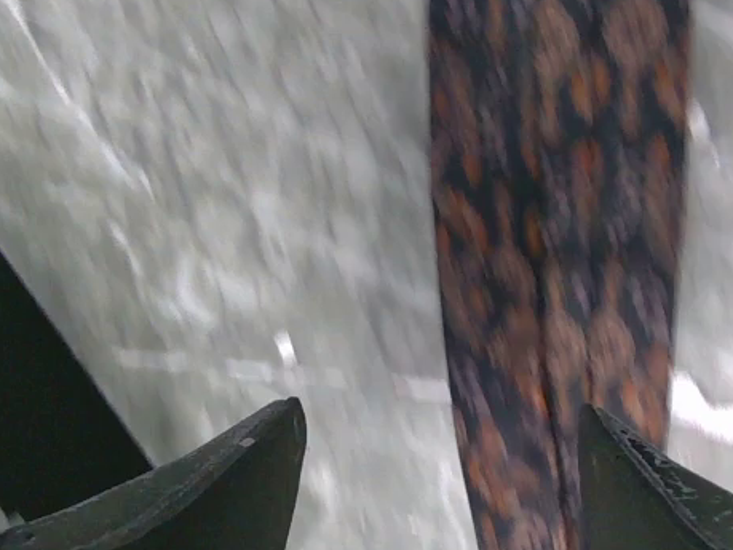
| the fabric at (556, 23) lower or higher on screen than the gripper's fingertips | Higher. |
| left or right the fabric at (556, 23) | Right. |
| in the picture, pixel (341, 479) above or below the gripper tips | Below. |
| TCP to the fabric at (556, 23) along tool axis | 0.107 m. |
